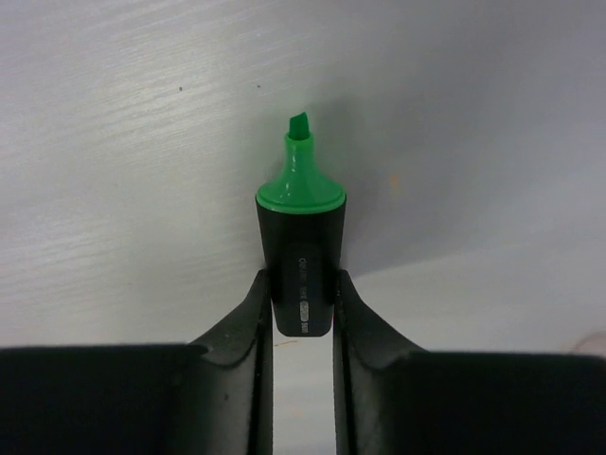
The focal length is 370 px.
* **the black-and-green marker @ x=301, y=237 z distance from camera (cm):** 11
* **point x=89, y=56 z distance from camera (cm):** 9
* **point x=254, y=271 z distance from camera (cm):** 15
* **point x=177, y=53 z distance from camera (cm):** 9
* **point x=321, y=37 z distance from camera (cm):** 9
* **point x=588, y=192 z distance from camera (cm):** 12
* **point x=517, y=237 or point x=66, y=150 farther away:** point x=517, y=237
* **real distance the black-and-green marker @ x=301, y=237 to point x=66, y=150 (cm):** 7
